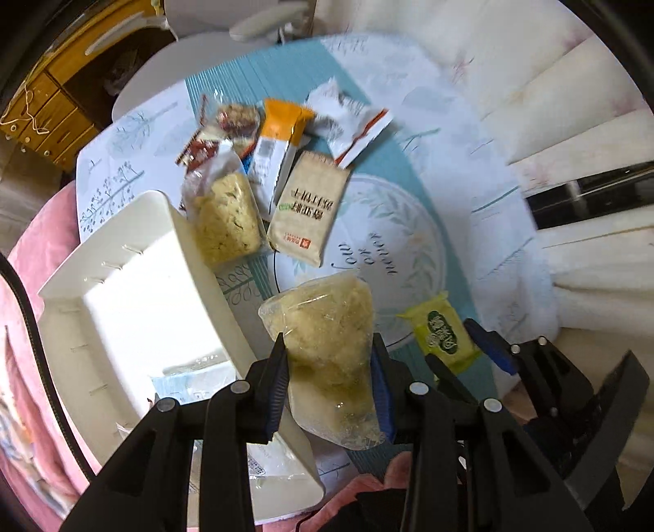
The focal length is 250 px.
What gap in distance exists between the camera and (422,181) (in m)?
0.289

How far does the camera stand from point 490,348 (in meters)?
0.158

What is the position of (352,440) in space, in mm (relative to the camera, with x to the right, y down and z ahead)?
(13, 76, 99)

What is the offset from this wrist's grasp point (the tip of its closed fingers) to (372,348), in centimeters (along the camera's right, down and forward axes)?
(2.0, -0.4, -2.6)

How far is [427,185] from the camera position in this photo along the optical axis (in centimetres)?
29.0

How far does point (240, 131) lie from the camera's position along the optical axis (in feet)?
0.795

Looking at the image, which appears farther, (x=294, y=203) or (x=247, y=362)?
(x=294, y=203)

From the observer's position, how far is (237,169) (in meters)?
0.216

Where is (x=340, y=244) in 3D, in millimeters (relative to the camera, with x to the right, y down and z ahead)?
(15, -36, 270)

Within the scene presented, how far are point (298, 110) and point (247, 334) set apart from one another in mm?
237

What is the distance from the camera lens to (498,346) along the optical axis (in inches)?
6.04

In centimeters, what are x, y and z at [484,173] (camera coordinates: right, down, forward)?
(24.3, -15.9, 30.7)

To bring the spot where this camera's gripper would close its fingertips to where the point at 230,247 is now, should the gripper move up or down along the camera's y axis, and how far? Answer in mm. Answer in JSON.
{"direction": "up", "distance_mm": 63}

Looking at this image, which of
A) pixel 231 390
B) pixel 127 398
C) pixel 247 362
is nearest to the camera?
pixel 231 390

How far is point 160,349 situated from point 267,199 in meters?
0.208

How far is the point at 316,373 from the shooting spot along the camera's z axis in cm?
10.3

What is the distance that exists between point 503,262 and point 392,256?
0.609ft

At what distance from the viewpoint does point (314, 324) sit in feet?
0.334

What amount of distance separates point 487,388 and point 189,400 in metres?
0.378

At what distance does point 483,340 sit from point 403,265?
0.445 feet

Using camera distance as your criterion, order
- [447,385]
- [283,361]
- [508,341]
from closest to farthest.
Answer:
[283,361] → [447,385] → [508,341]

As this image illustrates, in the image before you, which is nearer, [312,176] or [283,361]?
[283,361]

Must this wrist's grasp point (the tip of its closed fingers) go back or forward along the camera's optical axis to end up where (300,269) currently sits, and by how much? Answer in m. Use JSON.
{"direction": "forward", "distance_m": 0.132}

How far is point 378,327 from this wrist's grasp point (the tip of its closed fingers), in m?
0.153

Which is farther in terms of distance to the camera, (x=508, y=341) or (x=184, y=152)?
(x=508, y=341)

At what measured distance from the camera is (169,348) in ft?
0.777
